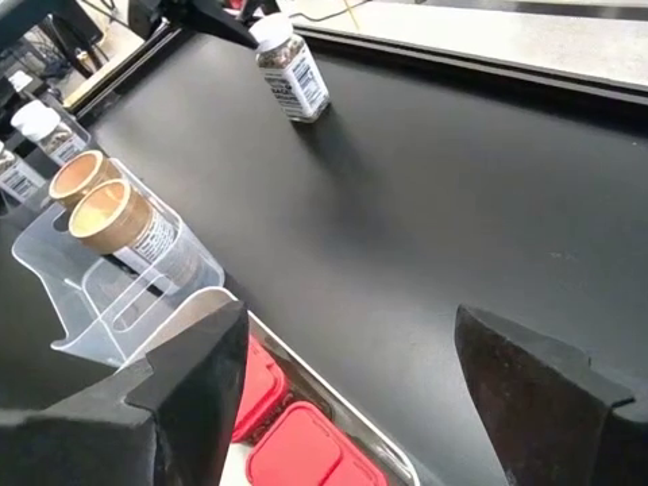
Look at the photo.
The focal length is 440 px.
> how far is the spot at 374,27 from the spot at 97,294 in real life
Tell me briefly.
Approximately 46.5 cm.
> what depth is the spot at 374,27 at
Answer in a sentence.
The depth is 56.3 cm.
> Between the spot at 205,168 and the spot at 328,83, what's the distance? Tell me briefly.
roughly 18.3 cm
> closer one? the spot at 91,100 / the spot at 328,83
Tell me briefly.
The spot at 328,83.
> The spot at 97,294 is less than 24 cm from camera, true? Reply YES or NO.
NO
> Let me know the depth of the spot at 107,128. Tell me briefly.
Roughly 71.3 cm.
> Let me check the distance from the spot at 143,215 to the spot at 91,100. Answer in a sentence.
It comes to 55.7 cm.
